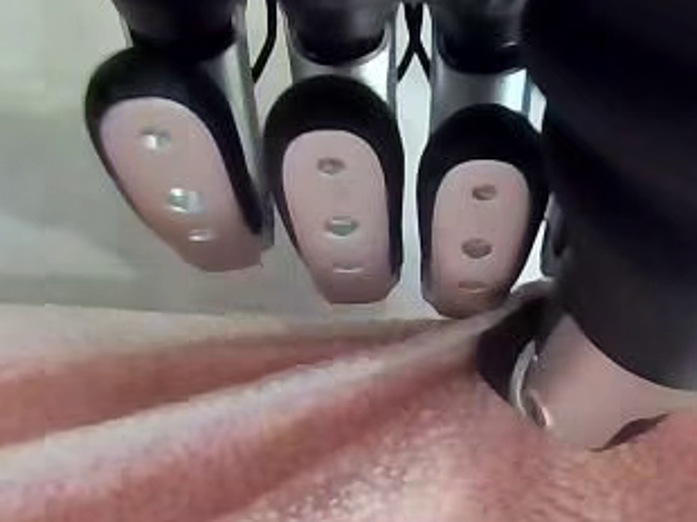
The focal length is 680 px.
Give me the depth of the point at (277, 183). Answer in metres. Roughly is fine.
0.10 metres.

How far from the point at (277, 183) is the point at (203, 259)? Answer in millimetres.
20 millimetres.

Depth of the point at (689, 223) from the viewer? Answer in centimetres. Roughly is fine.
6 centimetres.

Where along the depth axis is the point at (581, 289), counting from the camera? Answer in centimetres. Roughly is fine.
8 centimetres.

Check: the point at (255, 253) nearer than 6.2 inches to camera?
Yes.

